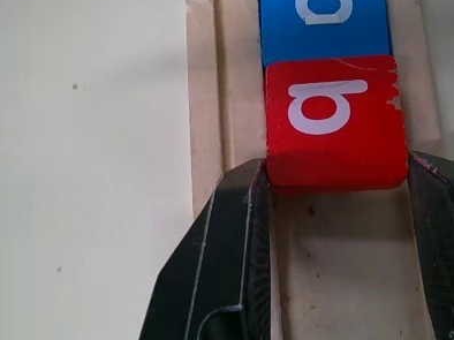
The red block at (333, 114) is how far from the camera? About 100 millimetres.
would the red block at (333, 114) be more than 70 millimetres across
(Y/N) N.
